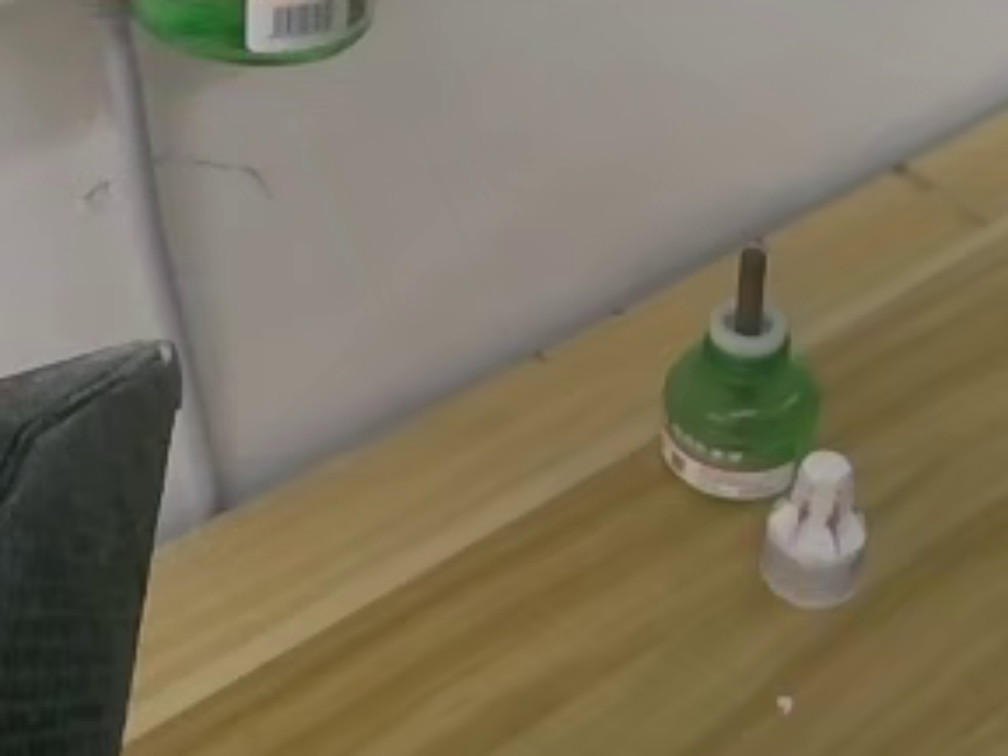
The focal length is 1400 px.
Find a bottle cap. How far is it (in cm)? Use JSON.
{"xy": [817, 530], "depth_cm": 36.9}
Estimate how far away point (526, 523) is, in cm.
40.8
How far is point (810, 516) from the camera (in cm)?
36.9
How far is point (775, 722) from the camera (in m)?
0.349
